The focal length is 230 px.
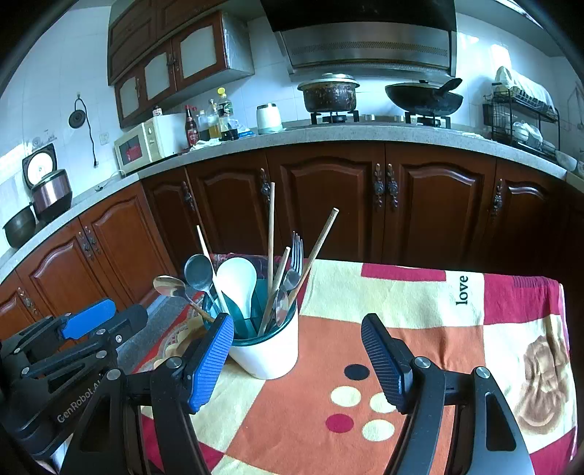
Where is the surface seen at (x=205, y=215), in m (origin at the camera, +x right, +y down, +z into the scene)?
(-0.407, -0.204, 0.965)

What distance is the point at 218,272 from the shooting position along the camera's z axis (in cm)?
28.5

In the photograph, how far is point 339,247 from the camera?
846mm

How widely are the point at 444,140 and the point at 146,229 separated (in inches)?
55.21

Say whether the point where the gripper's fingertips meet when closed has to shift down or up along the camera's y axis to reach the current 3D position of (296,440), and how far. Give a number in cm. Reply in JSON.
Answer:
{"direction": "down", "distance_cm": 18.7}

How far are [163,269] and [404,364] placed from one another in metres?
1.427

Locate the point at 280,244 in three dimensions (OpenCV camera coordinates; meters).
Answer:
(-0.056, -0.062, 0.929)

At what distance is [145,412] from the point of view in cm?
24.0

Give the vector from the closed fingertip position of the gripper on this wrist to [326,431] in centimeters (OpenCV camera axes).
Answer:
(4.0, 17.6, 9.0)

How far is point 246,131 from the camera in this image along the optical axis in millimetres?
1040

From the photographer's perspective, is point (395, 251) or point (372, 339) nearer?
point (372, 339)

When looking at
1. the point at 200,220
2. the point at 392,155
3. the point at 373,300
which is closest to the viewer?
the point at 373,300

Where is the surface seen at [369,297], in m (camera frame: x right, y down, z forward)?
(0.130, 0.065, 0.370)

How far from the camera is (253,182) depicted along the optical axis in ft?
2.609

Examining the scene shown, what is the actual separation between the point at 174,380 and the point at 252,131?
1.249 m

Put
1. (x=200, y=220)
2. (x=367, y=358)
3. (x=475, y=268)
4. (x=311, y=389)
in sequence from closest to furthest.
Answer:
(x=311, y=389) < (x=367, y=358) < (x=475, y=268) < (x=200, y=220)

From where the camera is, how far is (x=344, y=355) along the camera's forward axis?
313 millimetres

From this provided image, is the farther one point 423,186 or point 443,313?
point 423,186

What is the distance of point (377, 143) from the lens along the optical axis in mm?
578

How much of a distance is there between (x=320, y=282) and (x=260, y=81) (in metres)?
1.257

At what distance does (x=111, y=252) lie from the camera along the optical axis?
0.861 meters

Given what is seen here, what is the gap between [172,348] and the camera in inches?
14.23

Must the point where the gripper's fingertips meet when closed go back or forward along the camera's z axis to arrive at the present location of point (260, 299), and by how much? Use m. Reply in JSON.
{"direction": "forward", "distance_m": 0.186}

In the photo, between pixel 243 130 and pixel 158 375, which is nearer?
pixel 158 375

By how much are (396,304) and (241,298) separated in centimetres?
25.2

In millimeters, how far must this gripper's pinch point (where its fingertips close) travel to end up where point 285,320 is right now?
117

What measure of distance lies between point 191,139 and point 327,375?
4.176 ft
